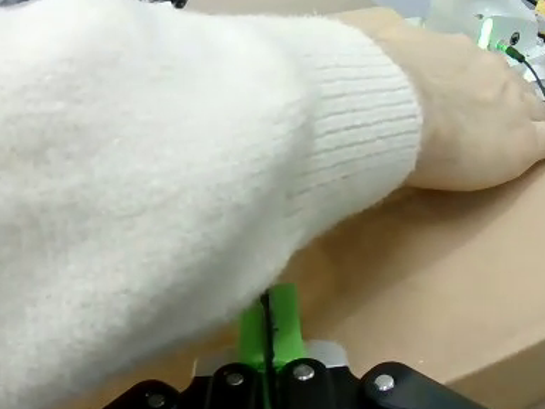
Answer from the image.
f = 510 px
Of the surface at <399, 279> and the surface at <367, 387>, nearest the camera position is the surface at <367, 387>.
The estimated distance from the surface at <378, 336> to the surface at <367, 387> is 70 millimeters.
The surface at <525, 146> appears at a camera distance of 200 millimeters.
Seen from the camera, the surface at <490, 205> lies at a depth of 200 millimeters.
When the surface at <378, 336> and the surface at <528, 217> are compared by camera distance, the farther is the surface at <528, 217>.
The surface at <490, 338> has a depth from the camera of 160 millimeters.
